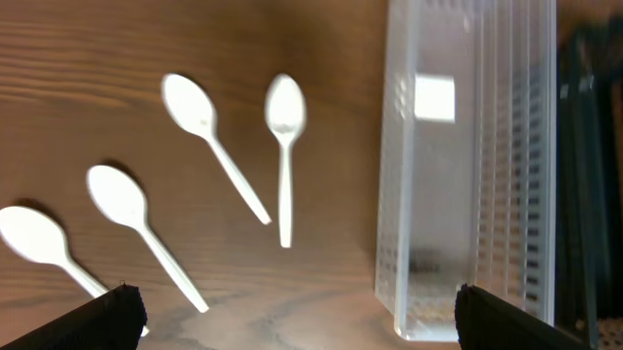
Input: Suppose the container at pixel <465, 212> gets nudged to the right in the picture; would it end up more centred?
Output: no
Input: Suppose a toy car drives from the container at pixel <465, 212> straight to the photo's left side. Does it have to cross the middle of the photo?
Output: yes
